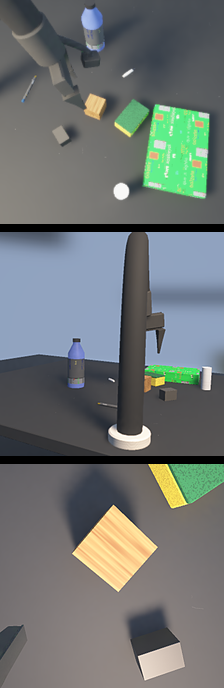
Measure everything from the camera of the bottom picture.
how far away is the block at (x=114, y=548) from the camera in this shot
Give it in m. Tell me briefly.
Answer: The camera sees the block at (x=114, y=548) at a depth of 0.158 m.
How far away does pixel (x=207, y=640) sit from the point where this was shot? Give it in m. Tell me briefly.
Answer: The camera is separated from pixel (x=207, y=640) by 0.250 m.
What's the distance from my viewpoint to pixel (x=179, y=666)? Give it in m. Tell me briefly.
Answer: Along the camera's viewing axis, pixel (x=179, y=666) is 0.212 m out.
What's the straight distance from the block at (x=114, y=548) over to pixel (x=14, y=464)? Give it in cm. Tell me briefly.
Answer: The block at (x=114, y=548) and pixel (x=14, y=464) sit about 12.3 cm from each other.
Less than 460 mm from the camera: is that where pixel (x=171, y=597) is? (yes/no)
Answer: yes
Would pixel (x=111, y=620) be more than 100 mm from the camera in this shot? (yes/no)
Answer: yes
